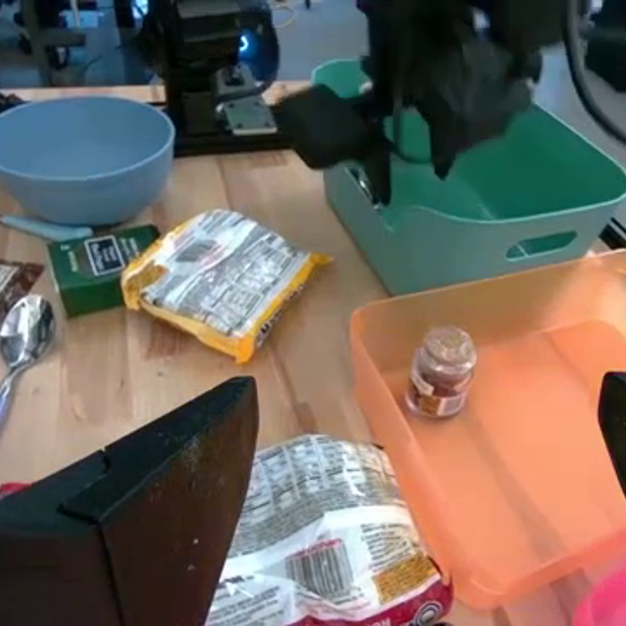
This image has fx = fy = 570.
[request] Imagine wiping the image blank with a sideways stroke beginning at the right border. Does the orange tray at (519, 505) vanish ahead of the centre point?
[reply] Yes
[request] If the camera had to face away from the orange tray at (519, 505), which way would it rotate, left or right?
[reply] Left
